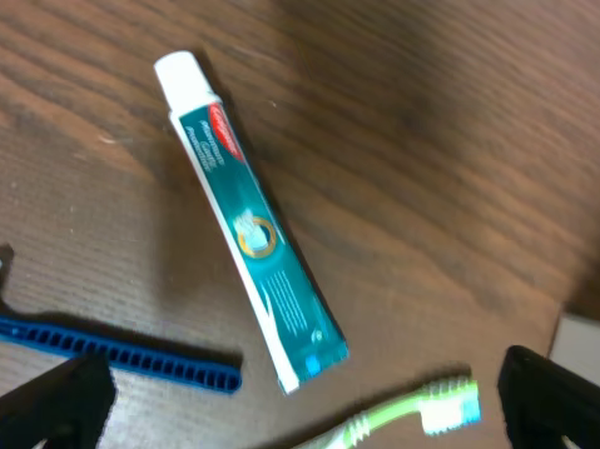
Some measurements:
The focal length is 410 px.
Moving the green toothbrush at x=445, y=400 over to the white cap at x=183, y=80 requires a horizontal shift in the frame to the left.
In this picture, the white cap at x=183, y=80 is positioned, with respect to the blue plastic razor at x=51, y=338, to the right.
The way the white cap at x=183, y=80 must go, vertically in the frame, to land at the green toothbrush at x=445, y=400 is down.
